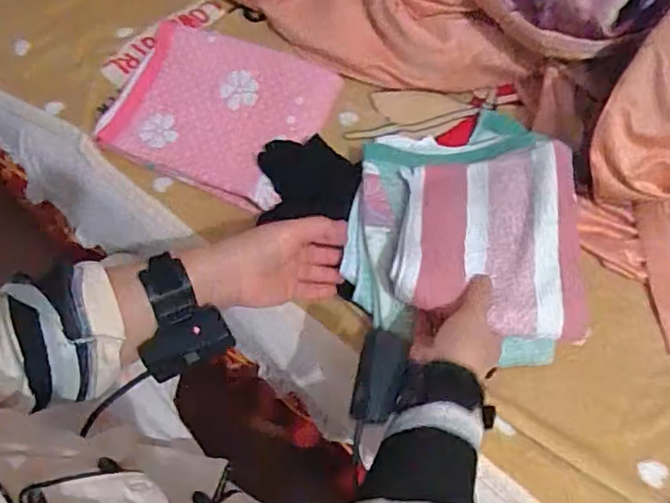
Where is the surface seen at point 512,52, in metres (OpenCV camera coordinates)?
(0.201, -0.227, 0.684)

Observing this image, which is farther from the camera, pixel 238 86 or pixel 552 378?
pixel 238 86

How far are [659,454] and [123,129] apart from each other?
0.647 metres

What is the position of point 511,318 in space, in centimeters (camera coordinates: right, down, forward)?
(15.3, 5.8, 52.5)

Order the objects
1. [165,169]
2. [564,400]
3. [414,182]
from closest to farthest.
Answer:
1. [564,400]
2. [414,182]
3. [165,169]

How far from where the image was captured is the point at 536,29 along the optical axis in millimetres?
612

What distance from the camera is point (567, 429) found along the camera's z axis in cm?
54.6

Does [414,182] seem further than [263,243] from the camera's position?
Yes

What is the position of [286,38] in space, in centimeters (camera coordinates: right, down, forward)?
(-6.4, -27.7, 75.5)

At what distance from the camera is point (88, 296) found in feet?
1.421

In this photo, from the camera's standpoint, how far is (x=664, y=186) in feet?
1.891

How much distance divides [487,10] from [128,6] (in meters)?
0.483

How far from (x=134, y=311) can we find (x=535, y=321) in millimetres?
340

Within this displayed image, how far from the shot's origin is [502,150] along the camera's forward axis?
2.087 ft

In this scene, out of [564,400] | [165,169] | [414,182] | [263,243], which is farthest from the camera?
[165,169]

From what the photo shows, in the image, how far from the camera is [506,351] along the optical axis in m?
0.554

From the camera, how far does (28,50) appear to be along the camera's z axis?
2.458ft

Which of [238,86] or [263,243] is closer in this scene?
[263,243]

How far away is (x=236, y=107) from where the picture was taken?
690 millimetres

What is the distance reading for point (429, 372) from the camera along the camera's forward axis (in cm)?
44.7

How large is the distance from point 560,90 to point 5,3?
0.710 metres

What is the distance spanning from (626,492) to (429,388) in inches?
8.92

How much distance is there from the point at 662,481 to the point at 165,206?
1.867 ft
